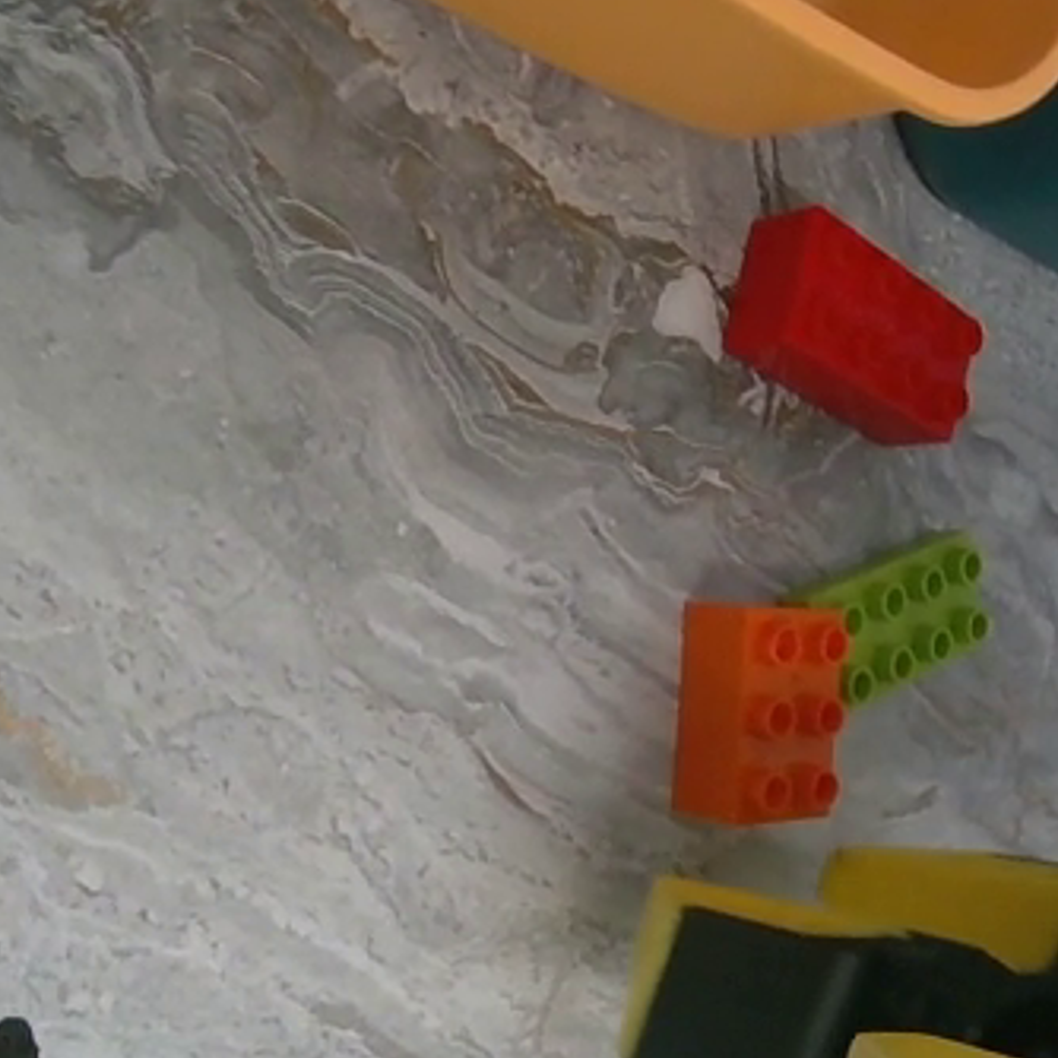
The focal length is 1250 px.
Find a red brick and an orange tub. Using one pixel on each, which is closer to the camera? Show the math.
Red brick: at (847, 327), depth ≈ 27.3 cm
Orange tub: at (745, 17), depth ≈ 19.4 cm
Compare the depths: 19.4 < 27.3
Answer: orange tub
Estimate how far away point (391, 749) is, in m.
0.241
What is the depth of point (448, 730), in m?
0.248
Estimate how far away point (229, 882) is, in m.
0.225
